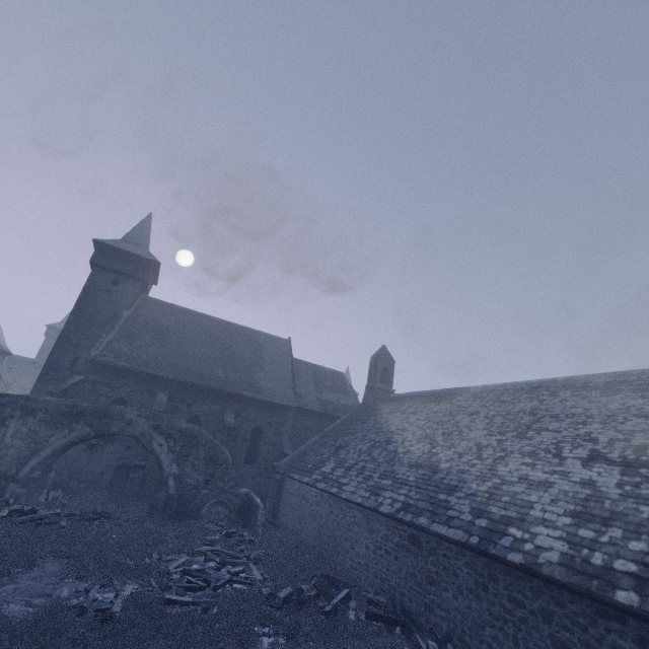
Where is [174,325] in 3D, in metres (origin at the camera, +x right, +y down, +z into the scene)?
(-11.22, 0.04, 24.34)

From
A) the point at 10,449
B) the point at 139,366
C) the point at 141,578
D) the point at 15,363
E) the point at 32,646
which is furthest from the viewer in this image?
the point at 15,363

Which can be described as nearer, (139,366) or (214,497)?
(214,497)

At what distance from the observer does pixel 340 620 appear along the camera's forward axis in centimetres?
921

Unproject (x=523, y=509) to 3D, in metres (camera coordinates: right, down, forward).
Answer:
(5.30, 4.92, 8.63)

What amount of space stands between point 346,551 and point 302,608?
4220 millimetres

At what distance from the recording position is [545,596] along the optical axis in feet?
22.6

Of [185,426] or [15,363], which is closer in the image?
[185,426]

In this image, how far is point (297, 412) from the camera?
24547 millimetres

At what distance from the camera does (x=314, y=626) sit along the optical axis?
823cm

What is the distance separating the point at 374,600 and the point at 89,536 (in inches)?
386

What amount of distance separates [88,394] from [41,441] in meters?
4.69

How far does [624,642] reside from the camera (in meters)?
5.71

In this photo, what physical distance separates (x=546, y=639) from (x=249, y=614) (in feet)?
22.9

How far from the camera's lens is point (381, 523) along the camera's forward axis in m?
11.7

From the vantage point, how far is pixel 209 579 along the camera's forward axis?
10164mm

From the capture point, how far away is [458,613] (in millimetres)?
8336

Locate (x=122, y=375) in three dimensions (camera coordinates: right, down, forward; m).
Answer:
(-12.21, 3.09, 19.58)

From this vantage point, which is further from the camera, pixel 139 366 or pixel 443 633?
pixel 139 366

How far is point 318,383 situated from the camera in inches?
1104

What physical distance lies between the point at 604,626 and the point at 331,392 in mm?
22314

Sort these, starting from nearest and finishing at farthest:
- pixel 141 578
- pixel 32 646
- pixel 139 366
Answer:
pixel 32 646 → pixel 141 578 → pixel 139 366

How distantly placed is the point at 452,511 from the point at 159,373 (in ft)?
57.7
